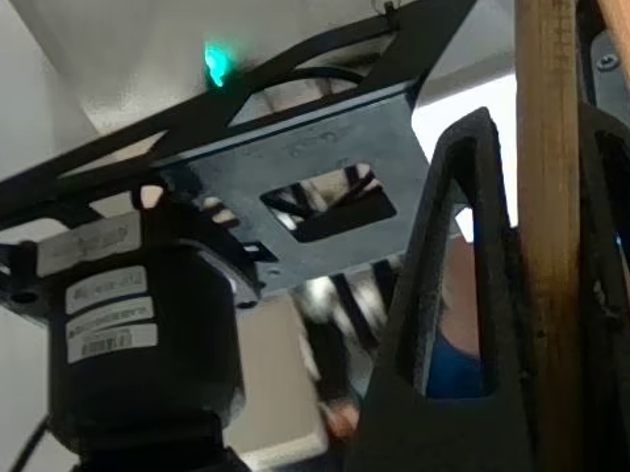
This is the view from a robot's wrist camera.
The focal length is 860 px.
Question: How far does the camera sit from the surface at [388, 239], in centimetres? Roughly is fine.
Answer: 44

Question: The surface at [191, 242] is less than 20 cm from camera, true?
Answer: No.

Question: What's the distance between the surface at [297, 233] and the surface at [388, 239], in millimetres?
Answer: 46

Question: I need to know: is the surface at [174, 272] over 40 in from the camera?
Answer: No.

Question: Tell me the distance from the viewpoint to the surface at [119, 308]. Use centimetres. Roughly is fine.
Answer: 38

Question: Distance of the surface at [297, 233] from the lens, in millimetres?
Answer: 434

